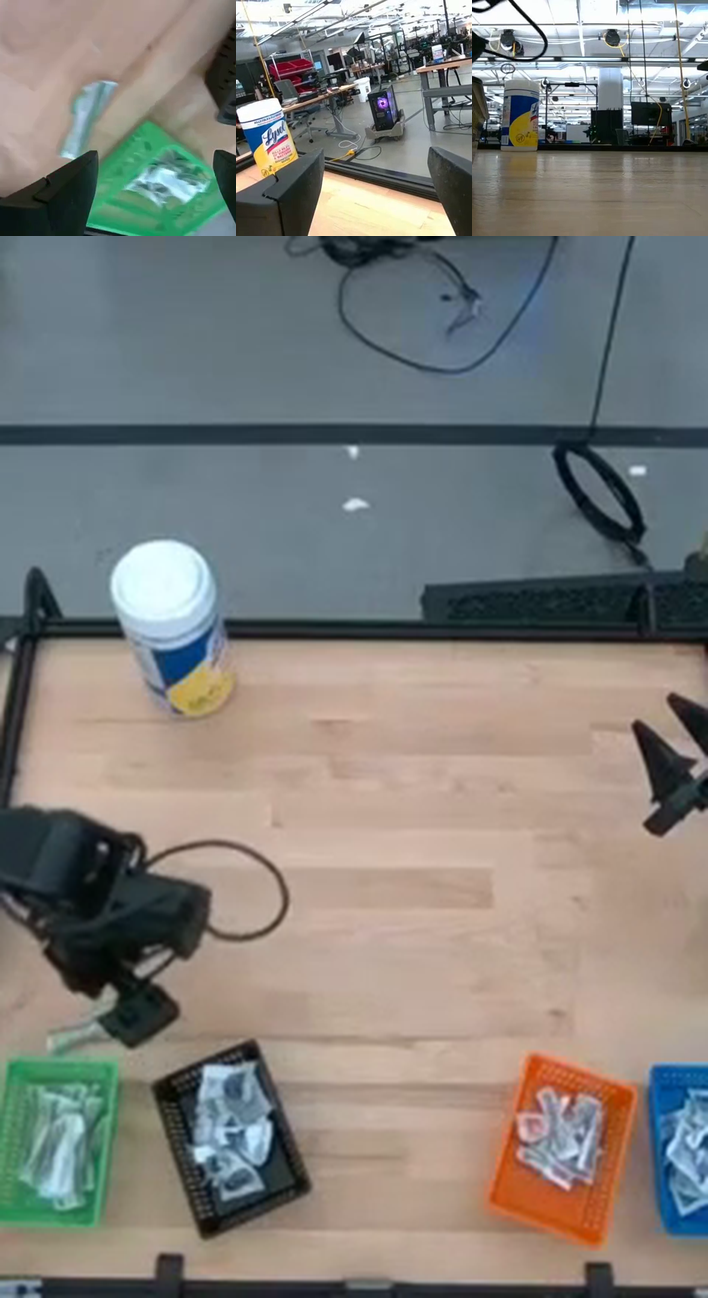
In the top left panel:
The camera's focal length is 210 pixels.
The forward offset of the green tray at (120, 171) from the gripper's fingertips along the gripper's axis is 2.1 in.
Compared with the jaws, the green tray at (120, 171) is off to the left.
